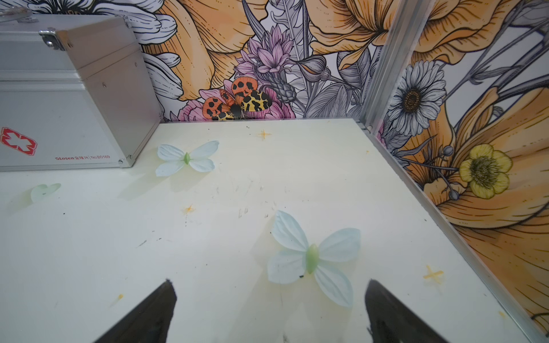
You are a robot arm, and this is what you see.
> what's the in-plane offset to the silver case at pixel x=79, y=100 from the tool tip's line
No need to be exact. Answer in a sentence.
To aim the arm at the silver case, jog it 23 cm to the left and 6 cm up.
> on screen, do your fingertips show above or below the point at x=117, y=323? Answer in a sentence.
The fingertips appear above the point at x=117, y=323 in the frame.
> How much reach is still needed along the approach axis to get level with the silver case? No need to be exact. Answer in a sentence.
Counting only the direction the gripper points, the silver case is ahead of the jaw tips by 18 cm.
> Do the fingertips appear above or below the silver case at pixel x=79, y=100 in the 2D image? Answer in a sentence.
In the 2D image, the fingertips are below the silver case at pixel x=79, y=100.
